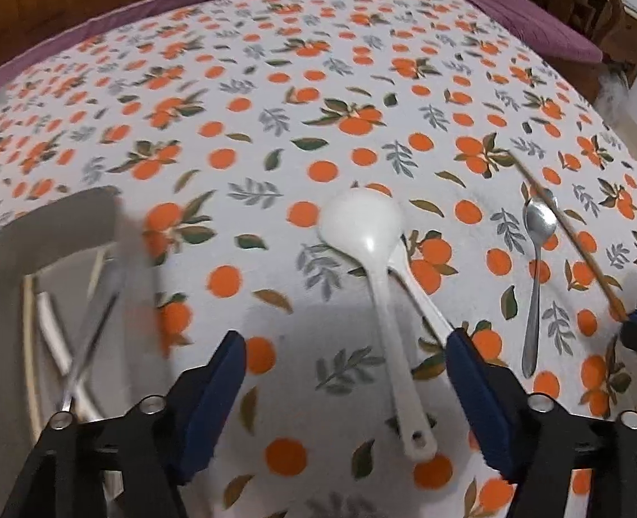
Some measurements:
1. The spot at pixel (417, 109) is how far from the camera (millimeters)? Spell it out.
Two hundred eighty-three millimetres
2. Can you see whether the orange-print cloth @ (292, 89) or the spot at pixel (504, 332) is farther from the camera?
The orange-print cloth @ (292, 89)
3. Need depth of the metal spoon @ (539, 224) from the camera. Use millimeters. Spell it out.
Two hundred eleven millimetres
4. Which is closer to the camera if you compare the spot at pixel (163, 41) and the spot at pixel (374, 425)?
The spot at pixel (374, 425)
